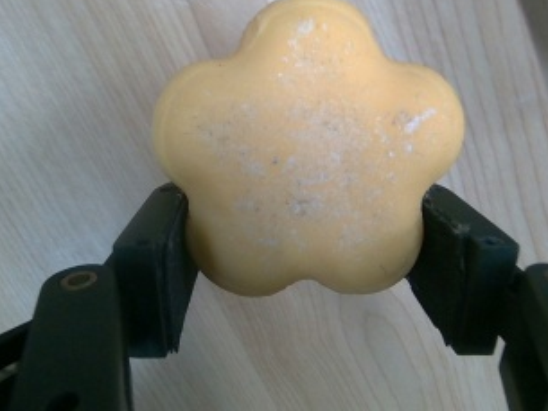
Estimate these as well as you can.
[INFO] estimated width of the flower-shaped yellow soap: 5.5 cm
